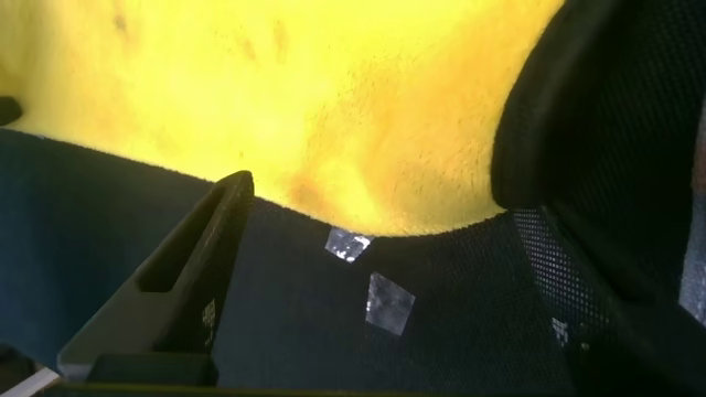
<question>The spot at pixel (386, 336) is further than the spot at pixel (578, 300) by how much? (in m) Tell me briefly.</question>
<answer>Just about 0.08 meters.</answer>
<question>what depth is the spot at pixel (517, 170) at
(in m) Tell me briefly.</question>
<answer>0.10 meters.</answer>
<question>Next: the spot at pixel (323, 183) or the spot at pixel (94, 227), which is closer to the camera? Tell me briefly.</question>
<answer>Closer: the spot at pixel (323, 183)</answer>
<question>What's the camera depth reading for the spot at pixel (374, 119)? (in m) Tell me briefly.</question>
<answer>Maybe 0.12 meters.</answer>
